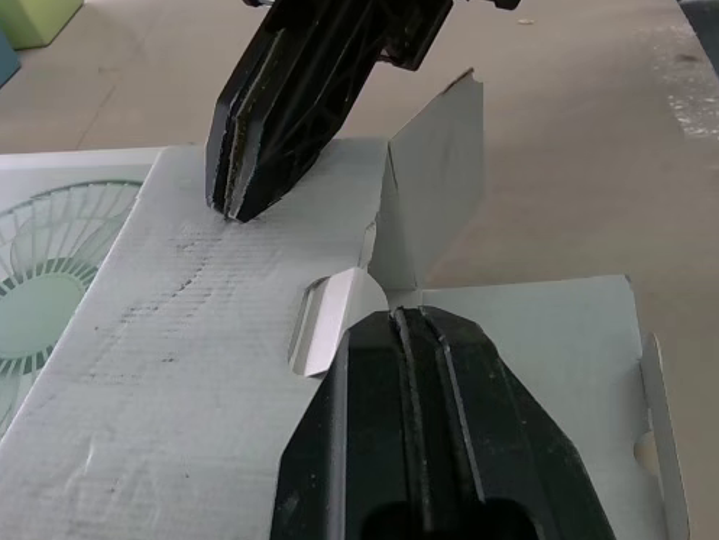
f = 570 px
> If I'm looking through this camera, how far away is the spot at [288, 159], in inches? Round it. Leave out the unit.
7
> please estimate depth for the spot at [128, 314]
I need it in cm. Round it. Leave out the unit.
15
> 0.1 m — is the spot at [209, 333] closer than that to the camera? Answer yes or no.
no
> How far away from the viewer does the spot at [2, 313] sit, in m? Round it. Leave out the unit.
0.16
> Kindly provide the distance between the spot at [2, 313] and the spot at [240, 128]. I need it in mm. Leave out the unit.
86
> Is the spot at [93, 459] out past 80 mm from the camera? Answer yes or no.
yes
